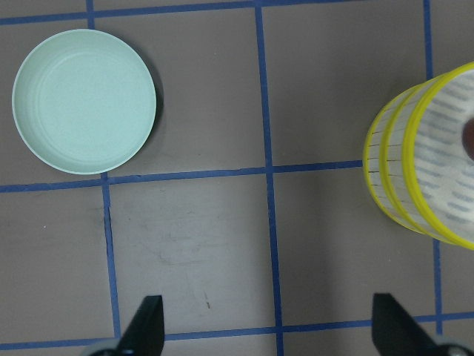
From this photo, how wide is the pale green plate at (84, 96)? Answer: approximately 197 millimetres
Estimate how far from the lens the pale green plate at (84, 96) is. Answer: approximately 493 millimetres
